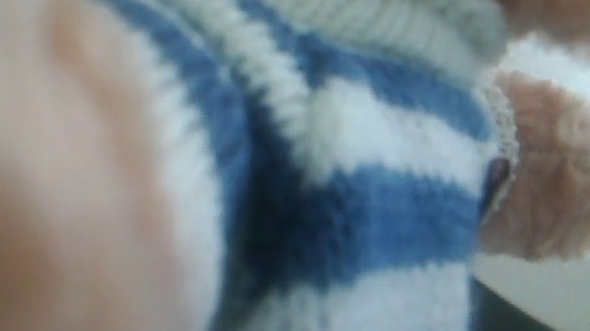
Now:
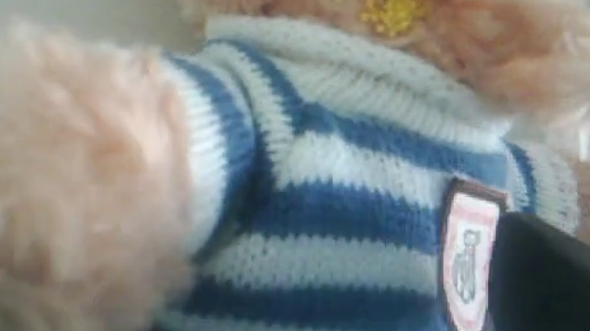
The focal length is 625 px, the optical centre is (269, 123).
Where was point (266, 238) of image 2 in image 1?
moved
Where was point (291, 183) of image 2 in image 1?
moved
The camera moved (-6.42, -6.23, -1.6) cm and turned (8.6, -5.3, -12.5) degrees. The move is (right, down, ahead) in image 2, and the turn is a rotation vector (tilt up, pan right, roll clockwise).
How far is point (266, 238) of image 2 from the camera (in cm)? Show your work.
Same point in image 1: it moved, so can't triangulate
Depth ≈ 10.7 cm
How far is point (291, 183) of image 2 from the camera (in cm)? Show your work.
Same point in image 1: it moved, so can't triangulate
Depth ≈ 10.9 cm
